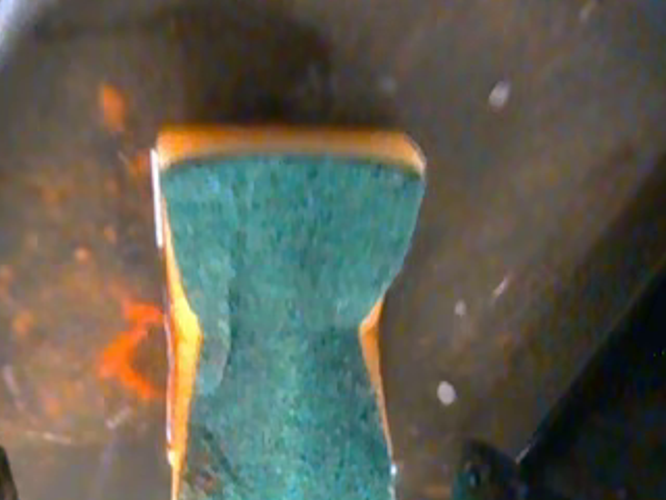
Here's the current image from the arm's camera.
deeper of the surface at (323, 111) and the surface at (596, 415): the surface at (596, 415)
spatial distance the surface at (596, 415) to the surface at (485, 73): 10 cm
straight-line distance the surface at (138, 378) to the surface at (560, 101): 13 cm
